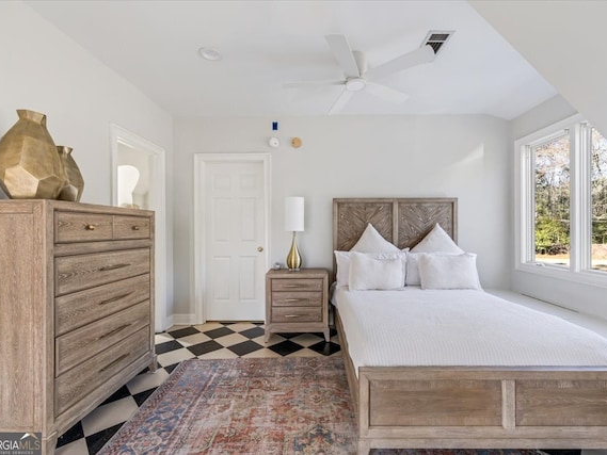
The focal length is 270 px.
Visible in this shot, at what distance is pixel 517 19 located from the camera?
1.15 meters

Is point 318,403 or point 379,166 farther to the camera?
point 379,166

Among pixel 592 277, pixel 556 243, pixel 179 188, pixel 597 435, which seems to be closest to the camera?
pixel 597 435

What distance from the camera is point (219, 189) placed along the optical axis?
357 cm

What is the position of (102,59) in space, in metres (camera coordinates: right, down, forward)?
(-1.66, -1.40, 2.35)

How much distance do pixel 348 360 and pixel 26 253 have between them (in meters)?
2.00

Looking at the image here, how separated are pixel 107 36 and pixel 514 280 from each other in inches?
183

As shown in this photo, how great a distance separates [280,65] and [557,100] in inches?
107

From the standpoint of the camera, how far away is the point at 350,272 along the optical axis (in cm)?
280

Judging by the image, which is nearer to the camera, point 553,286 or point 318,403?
point 318,403

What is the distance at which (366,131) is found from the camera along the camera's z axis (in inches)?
133

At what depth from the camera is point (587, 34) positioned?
941 millimetres

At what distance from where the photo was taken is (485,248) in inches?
129

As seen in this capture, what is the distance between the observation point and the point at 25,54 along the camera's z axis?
1775mm

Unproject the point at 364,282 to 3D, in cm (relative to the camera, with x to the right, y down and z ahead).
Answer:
(62, 56, 272)

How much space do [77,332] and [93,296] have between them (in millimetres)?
205

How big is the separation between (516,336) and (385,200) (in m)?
2.00

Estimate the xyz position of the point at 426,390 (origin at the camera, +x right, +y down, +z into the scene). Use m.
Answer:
(0.66, 0.87, 1.42)

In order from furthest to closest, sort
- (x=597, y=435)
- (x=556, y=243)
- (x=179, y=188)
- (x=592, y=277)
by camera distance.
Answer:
(x=179, y=188), (x=556, y=243), (x=592, y=277), (x=597, y=435)

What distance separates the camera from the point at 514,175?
3.17 metres

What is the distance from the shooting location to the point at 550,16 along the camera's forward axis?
101 cm

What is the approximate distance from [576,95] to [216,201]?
11.0ft

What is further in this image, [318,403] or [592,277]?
[592,277]
